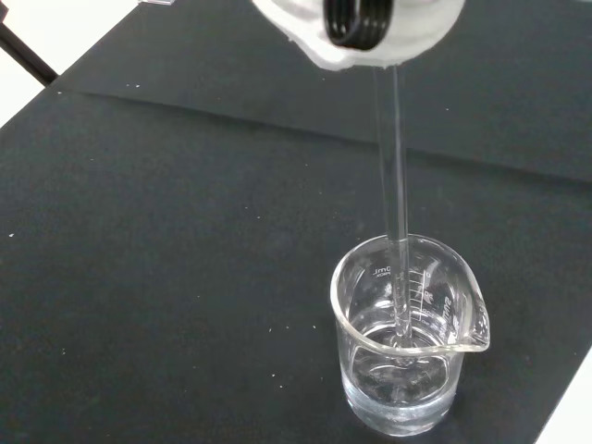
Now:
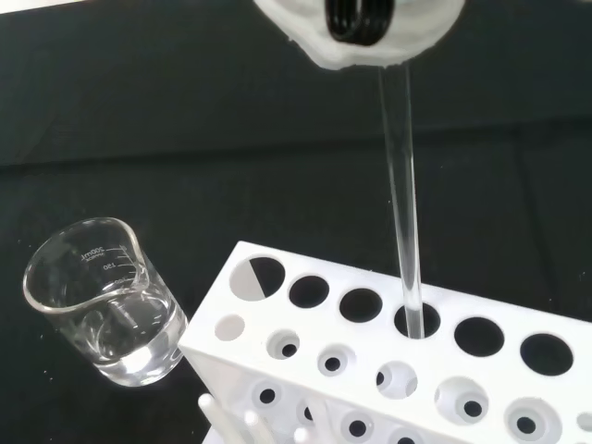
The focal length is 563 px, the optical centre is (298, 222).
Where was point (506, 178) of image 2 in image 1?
out of view
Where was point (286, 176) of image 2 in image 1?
[573, 219]
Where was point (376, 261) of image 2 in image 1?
out of view
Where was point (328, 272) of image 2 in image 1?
out of view
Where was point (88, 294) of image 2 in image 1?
[361, 311]
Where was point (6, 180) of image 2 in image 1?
[235, 135]
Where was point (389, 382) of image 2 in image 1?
out of view
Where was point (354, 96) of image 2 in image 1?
out of view
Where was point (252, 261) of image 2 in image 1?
out of view
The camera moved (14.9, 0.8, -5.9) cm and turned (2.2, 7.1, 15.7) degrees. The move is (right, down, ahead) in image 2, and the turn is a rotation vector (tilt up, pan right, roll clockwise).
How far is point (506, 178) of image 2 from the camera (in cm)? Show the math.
Match in image 1: out of view, so can't triangulate
Estimated depth ≈ 44.2 cm
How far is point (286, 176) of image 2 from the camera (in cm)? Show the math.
Match in image 1: (573, 219)
Lens distortion: small
Corrected for the turn = (573, 219) rotated by (-2.2, -7.1, -15.7) degrees = (484, 179)
Shift in x = 484 − 286 = 198 px
Pixels from centre = 484 − 298 = 186 px
Depth = (focal length × move right − pixels from centre × move ahead) / shift = (563 × 14.9 − 186 × (-5.9)) / 198 = (8388.7 − (-1097.4)) / 198 = 9486.1 / 198 = 47.9 cm
